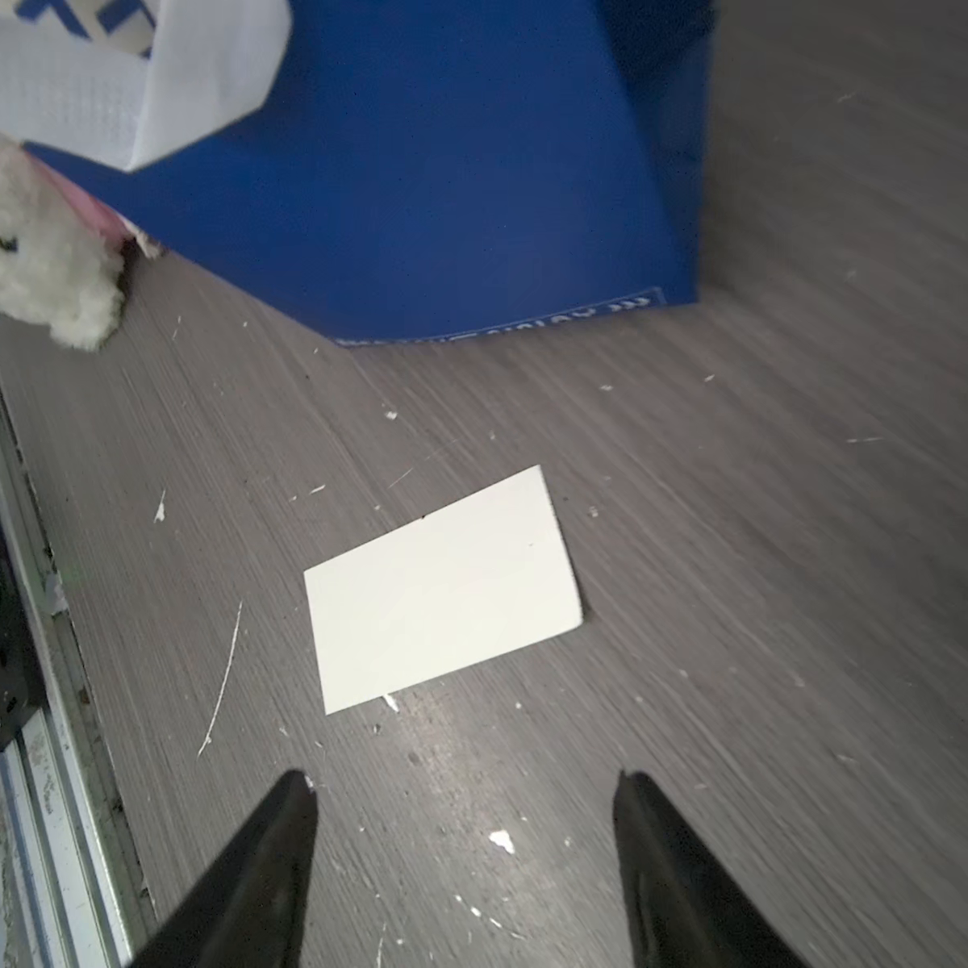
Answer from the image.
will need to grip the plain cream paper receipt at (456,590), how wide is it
0.069 meters

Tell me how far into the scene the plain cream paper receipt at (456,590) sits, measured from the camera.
0.252 meters

